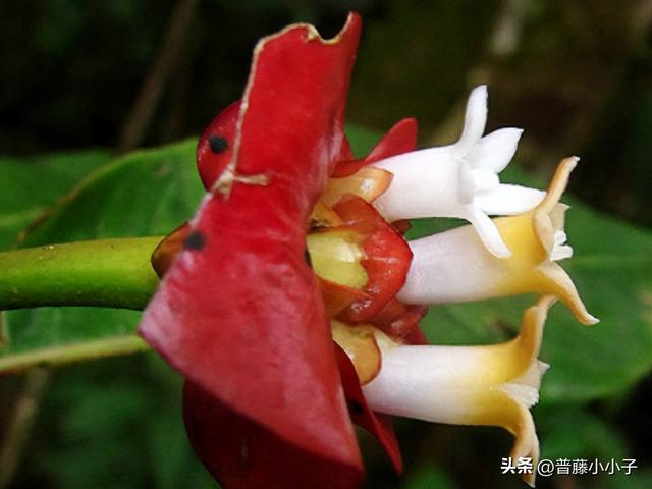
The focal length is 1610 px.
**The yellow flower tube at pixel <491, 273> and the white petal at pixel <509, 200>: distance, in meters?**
Straight line: 0.006 m.

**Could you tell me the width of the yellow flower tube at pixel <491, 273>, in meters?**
I'd say 0.006 m.

